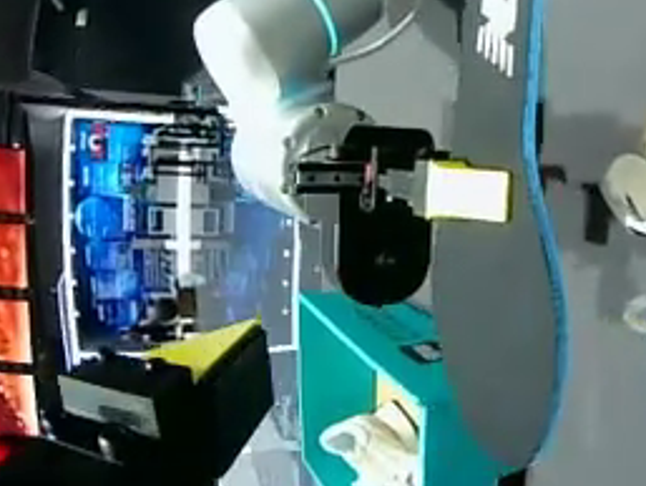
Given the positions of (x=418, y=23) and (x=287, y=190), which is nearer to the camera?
(x=287, y=190)

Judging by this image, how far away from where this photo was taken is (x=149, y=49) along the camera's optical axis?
2273 mm

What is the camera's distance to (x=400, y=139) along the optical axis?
31.1 centimetres

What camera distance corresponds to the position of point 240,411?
0.355 ft

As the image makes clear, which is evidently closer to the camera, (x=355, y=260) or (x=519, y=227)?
(x=519, y=227)

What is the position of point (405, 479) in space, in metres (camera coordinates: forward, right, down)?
(0.638, 0.086, 0.307)

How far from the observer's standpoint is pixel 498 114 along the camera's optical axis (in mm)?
221

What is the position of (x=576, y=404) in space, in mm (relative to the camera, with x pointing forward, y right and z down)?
(472, 238, 170)

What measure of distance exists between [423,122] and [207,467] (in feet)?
2.220

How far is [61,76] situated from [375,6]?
223.6 centimetres

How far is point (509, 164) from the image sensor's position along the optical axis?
216mm

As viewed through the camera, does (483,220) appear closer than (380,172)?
Yes

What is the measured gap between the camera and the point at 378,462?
674 mm

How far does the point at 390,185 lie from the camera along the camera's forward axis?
0.903 feet

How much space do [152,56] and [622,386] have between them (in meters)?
2.355

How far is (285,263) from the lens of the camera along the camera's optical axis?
400.0 centimetres

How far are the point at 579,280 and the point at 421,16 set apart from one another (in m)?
0.457

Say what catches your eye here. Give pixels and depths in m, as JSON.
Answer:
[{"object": "insole", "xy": [503, 270], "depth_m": 0.224}]
